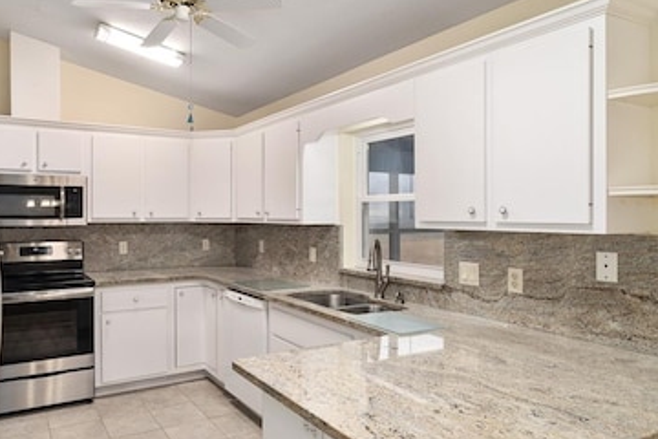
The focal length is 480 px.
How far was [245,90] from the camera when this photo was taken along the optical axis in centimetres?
404

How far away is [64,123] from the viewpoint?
3.52 meters

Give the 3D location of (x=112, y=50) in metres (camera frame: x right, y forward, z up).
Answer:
(-1.74, 3.60, 1.35)

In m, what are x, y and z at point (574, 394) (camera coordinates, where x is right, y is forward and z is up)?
(0.70, 1.55, -0.52)

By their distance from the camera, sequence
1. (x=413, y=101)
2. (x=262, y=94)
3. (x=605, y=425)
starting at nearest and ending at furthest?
(x=605, y=425)
(x=413, y=101)
(x=262, y=94)

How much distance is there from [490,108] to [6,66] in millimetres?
3781

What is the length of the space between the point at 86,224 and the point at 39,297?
78 centimetres

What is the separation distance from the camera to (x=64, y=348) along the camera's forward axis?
3.21 metres

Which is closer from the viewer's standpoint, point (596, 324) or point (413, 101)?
point (596, 324)

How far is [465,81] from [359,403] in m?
1.53

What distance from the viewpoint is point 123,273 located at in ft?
12.8

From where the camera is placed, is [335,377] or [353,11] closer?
[335,377]

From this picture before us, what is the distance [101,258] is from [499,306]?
127 inches

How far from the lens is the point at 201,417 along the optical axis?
321 cm

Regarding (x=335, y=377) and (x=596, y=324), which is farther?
(x=596, y=324)

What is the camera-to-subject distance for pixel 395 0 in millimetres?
2487

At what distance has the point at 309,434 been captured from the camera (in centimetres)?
146

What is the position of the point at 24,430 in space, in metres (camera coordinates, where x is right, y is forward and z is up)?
(-1.98, 2.82, -1.37)

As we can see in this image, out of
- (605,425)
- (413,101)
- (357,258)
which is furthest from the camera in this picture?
(357,258)

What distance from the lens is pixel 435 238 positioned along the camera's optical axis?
9.53 ft

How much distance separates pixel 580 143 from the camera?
6.19ft

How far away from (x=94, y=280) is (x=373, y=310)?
2.11m

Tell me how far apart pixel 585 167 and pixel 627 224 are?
26 centimetres
